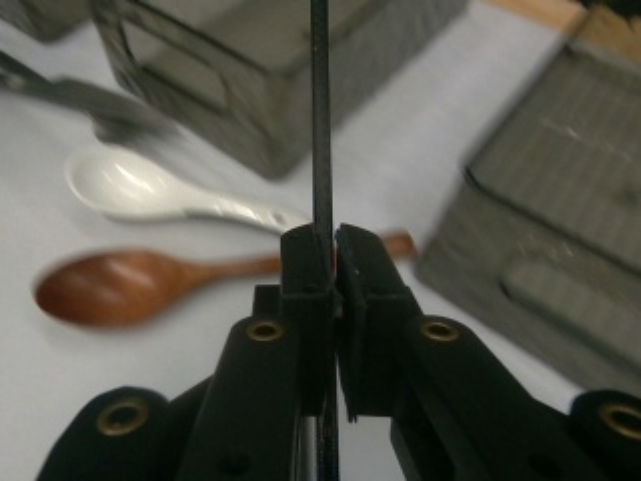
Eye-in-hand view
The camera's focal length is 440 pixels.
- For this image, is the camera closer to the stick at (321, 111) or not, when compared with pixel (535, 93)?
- Yep
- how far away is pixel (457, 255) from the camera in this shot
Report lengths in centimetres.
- ~19.3 cm
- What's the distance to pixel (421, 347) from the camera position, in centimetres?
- ~6.8 cm
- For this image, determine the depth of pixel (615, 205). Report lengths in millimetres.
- ~264 mm
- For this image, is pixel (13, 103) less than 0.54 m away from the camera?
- Yep
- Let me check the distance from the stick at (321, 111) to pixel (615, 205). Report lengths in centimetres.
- ~23.5 cm
